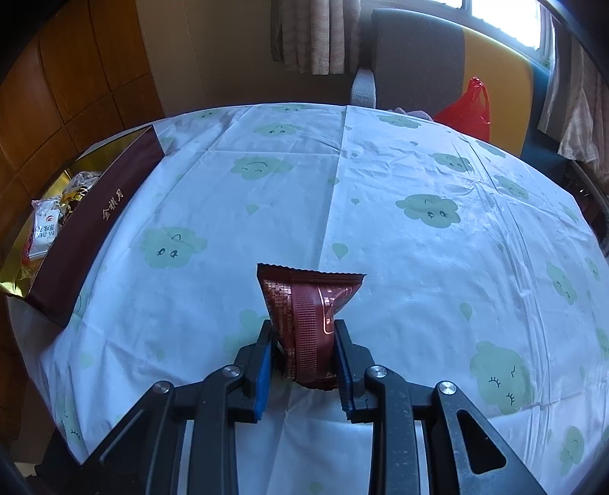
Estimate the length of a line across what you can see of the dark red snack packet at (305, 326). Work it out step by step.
True span: about 5.5 cm
Endpoints: (299, 383), (311, 270)
Span in pixels = sqrt((311 - 299)^2 + (383 - 270)^2) = 114 px
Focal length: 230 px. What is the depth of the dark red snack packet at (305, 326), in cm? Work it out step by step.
Distance from the camera = focal length * true span / span in pixels = 230 * 5.5 / 114 = 11.1 cm
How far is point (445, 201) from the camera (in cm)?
19.4
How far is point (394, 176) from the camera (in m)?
0.22
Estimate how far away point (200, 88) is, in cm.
111.2
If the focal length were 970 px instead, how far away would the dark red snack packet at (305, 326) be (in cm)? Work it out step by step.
Distance from the camera = focal length * true span / span in pixels = 970 * 5.5 / 114 = 46.8 cm
